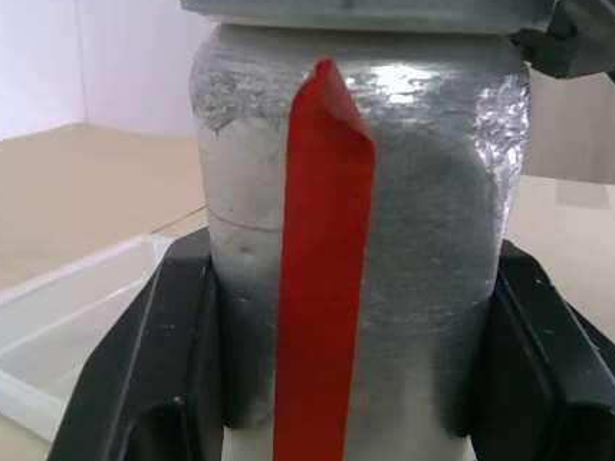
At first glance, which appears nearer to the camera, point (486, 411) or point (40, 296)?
point (486, 411)

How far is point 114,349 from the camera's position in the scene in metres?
0.065

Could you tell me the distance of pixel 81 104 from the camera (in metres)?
0.791

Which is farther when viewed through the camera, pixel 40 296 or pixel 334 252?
pixel 40 296

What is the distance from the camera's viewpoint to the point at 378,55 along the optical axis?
0.199ft

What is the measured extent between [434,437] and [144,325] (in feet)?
0.137

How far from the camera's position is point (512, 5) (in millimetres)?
61

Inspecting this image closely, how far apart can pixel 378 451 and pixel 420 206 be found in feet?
0.114

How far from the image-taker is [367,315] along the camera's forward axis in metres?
0.067

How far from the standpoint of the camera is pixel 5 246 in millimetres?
380

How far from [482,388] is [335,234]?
0.032 meters

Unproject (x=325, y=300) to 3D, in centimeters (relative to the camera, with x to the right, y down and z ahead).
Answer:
(0.2, 0.8, 6.6)

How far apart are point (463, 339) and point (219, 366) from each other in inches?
1.26

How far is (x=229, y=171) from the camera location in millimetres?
67

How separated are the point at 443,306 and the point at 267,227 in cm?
2.3

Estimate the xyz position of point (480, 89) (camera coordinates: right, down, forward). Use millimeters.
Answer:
(19, -15, 62)

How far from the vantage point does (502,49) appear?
6.5 centimetres

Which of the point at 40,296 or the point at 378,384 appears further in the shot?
the point at 40,296

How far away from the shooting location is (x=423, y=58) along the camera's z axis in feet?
0.200

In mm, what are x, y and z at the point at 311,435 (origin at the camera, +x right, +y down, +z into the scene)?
(0, 26, 73)
